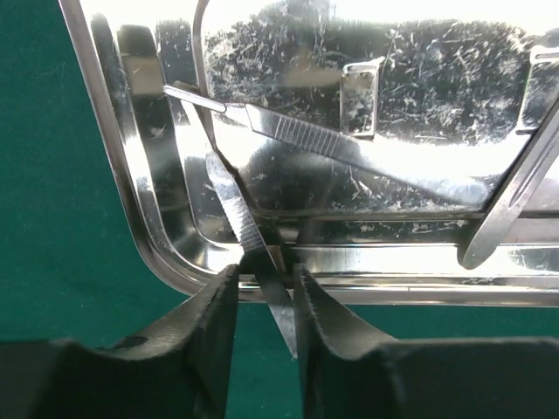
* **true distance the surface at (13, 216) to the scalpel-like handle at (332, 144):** 15.0 centimetres
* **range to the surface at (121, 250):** 15.7 centimetres
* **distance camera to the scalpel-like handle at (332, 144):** 12.7 centimetres
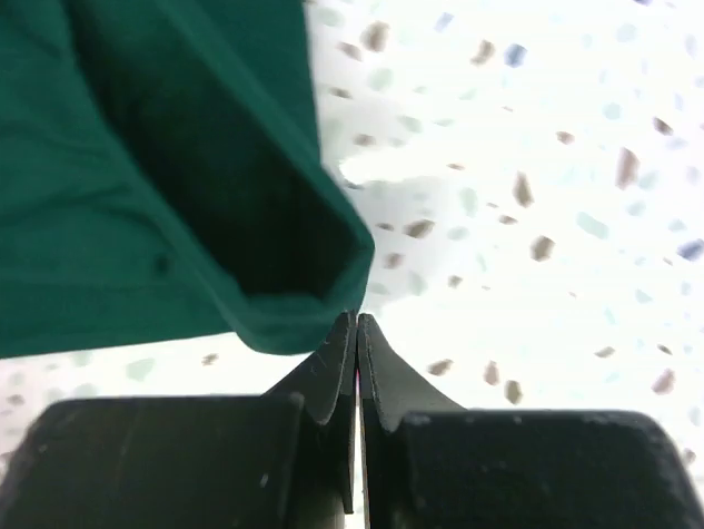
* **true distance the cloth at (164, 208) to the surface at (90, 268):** 7.1 centimetres
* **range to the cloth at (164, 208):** 30.2 centimetres
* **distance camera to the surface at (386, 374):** 9.2 centimetres
